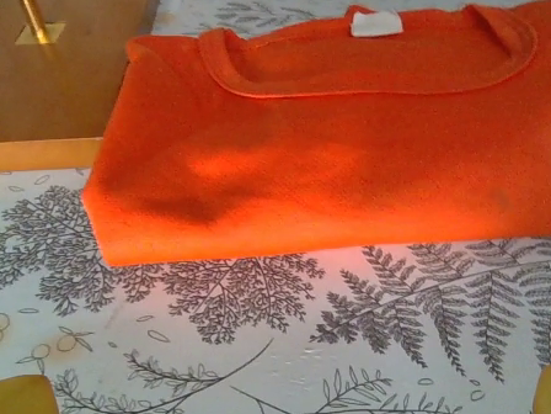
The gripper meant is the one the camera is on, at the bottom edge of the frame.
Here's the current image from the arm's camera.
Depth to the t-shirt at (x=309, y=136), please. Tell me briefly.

Its depth is about 0.189 m.

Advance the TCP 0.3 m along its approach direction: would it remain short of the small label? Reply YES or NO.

NO

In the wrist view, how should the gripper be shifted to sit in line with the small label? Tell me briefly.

It needs 0.046 m right and 0.056 m up.

